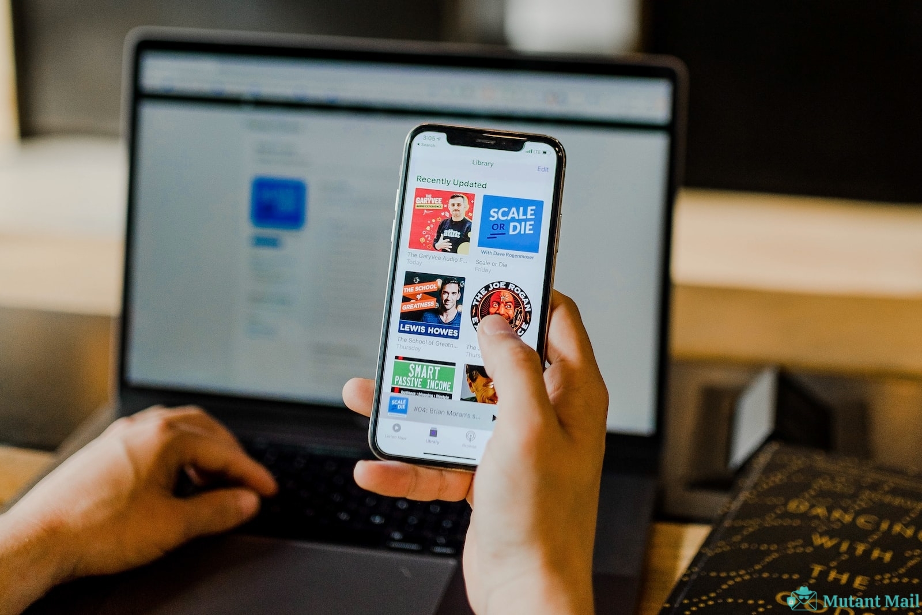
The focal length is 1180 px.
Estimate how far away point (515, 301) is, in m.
0.490
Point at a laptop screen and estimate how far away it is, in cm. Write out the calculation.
Location: (327, 215)
Opposite edges: (131, 226), (666, 200)
Size in the image = sqrt((666 - 131)^2 + (226 - 200)^2) = 536 px
Actual size: about 31.7 cm
Distance from the camera = focal length * actual size / size in the image = 1180 * 31.7 / 536 = 69.8 cm
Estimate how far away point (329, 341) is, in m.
0.705
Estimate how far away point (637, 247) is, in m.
0.672
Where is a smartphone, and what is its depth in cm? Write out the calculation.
Location: (460, 284)
Opposite edges: (419, 461), (499, 132)
Size in the image = sqrt((499 - 419)^2 + (461 - 132)^2) = 339 px
Actual size: about 14.2 cm
Distance from the camera = focal length * actual size / size in the image = 1180 * 14.2 / 339 = 49.4 cm
